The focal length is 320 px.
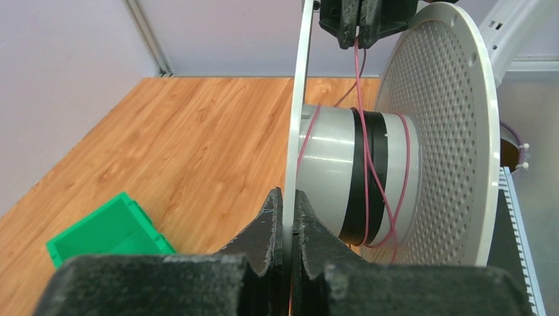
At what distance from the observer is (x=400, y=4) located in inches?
7.35

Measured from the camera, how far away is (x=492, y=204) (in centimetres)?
9.5

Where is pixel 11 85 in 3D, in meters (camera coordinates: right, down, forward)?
(-0.513, -0.139, 0.625)

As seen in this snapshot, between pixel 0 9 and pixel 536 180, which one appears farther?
pixel 0 9

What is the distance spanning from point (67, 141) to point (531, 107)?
95.7cm

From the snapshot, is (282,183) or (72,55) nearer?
(282,183)

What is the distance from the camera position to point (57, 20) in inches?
27.36

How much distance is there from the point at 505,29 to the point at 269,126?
0.426 m

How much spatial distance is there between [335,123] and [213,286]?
0.137 meters

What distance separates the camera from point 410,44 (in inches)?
6.82

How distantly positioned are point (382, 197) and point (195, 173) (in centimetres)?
50.0

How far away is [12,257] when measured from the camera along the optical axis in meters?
0.545

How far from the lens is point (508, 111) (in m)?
0.567

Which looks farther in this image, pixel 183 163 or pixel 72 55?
pixel 72 55

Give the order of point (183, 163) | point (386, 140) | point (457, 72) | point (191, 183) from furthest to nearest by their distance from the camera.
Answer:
point (183, 163) → point (191, 183) → point (386, 140) → point (457, 72)

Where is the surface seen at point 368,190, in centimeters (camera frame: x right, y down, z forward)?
(4.3, 1.6, 15.4)

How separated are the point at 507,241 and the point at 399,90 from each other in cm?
34.3

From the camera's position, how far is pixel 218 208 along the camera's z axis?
537 millimetres

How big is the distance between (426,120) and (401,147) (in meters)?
0.017

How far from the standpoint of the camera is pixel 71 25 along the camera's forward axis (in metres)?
0.726

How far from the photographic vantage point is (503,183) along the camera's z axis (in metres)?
0.461

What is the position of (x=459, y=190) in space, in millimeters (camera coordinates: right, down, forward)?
(64, 12, 112)

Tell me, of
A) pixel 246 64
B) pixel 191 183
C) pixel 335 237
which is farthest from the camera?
pixel 246 64
